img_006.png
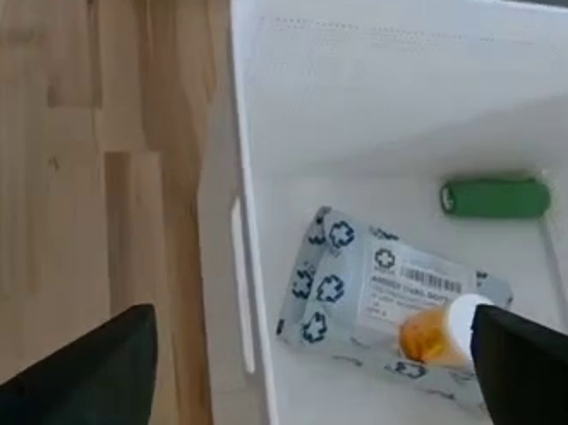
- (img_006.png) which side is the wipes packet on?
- right
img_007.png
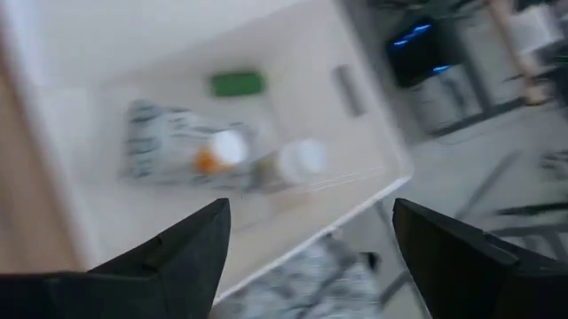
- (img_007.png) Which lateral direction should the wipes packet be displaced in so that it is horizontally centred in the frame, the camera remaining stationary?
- right
